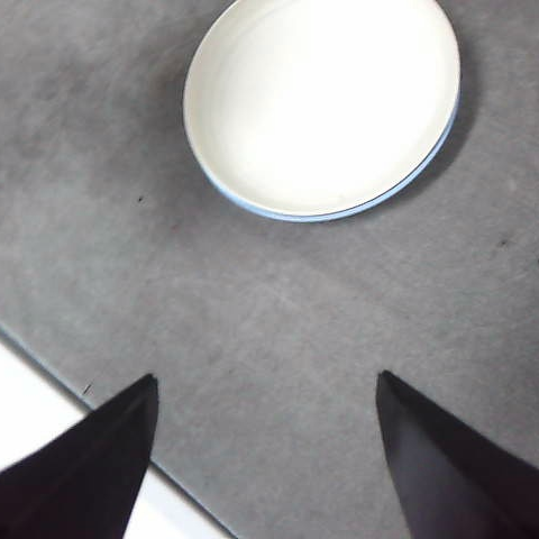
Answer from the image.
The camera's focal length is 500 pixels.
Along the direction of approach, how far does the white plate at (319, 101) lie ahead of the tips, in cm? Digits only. 30.8
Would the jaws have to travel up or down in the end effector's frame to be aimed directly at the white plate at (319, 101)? up
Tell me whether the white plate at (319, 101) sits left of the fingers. no
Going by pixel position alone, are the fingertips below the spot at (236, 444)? no
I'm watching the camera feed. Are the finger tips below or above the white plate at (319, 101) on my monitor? below
